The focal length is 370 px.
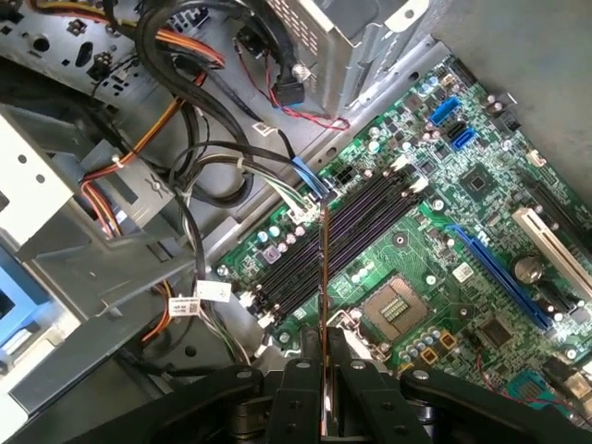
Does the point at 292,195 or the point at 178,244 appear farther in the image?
the point at 178,244

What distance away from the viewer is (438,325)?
284mm

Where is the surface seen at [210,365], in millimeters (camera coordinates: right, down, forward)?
(-72, 116, 303)

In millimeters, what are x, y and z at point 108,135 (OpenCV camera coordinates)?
(-128, -61, 247)

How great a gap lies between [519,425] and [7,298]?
0.168 m

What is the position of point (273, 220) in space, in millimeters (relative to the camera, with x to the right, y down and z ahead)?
(-18, -4, 282)

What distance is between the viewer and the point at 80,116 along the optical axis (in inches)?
9.43

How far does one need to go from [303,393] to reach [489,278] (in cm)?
23.5

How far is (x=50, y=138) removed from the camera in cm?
22.8

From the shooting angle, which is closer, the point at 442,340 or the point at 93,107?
the point at 93,107

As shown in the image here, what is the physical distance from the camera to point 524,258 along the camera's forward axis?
27.1 cm

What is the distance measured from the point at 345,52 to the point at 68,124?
0.194 meters

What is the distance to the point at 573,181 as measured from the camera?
264mm

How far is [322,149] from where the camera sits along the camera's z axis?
0.940 ft

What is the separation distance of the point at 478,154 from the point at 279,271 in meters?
0.173

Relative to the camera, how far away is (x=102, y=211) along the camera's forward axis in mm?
273

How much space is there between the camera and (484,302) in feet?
0.920

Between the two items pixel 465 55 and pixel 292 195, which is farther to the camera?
pixel 465 55

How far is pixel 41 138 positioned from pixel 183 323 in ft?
0.552

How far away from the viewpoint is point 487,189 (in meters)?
0.272

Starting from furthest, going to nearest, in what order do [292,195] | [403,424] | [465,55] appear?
[465,55]
[292,195]
[403,424]

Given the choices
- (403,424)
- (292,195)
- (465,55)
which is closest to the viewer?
(403,424)

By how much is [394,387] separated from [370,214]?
0.179 metres
